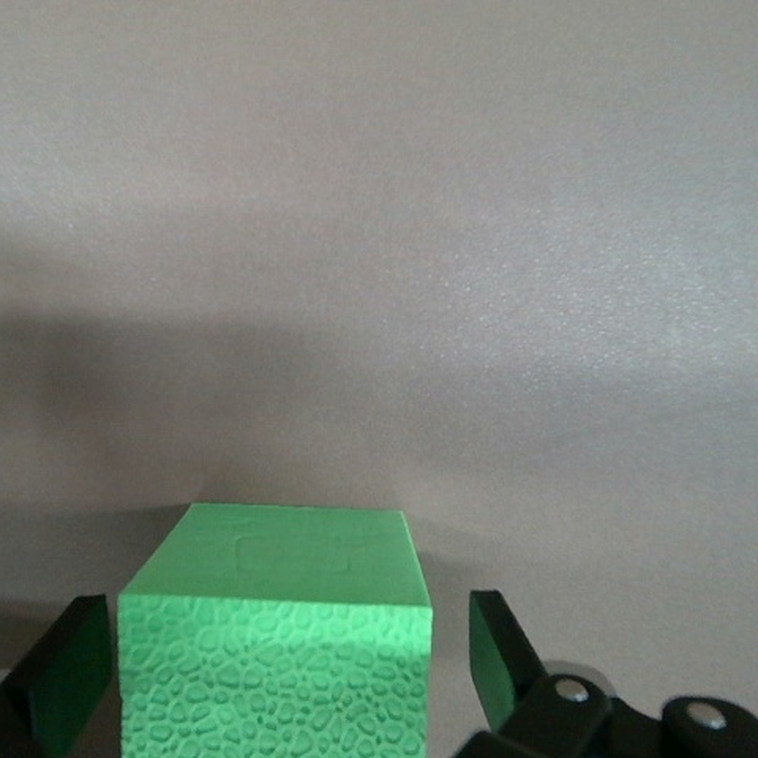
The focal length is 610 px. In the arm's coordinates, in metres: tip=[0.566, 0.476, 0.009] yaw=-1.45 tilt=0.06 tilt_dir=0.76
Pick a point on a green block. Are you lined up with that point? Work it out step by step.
Green block: at (275, 622)
Going straight down, the gripper lands at: (290, 603)
Error right in the picture ≈ 0.002 m
Error up in the picture ≈ 0.018 m (as if seen from straight overhead; perspective puts the point's pixel below the landing spot)
Picture right, in the arm's axes = (cos(yaw), sin(yaw)) = (cos(-1.45), sin(-1.45)) = (0.121, -0.993)
Picture up, in the arm's axes = (-sin(yaw), cos(yaw)) = (0.993, 0.121)
Move = error right · picture right + error up · picture up = 0.002 · (0.121, -0.993) + 0.018 · (0.993, 0.121) = (0.018, 0.000) m
New position = tip + move = (0.566, 0.476) + (0.018, 0.000) = (0.584, 0.476) m
Length of the move = √(0.018² + 0.000²) = 0.018 m
Lined up (within 0.02 m)? 0.018 < 0.02, so yes
